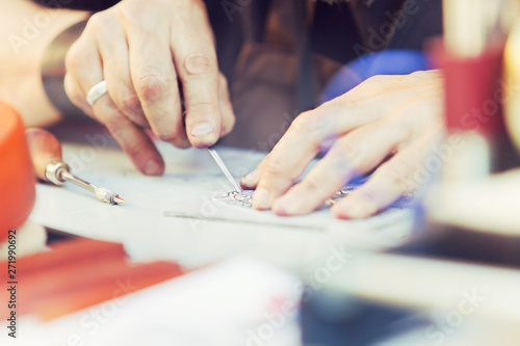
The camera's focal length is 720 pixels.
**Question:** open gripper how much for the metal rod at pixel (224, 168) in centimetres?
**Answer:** From the image, the width of the metal rod at pixel (224, 168) is estimated at 0.5cm.

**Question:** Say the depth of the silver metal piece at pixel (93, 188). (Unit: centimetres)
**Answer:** From the lens, the silver metal piece at pixel (93, 188) is about 49.7cm away.

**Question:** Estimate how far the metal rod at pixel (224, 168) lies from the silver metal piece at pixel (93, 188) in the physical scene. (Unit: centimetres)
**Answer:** In the real scene, the silver metal piece at pixel (93, 188) and the metal rod at pixel (224, 168) are separated by 9.9cm, point to point.

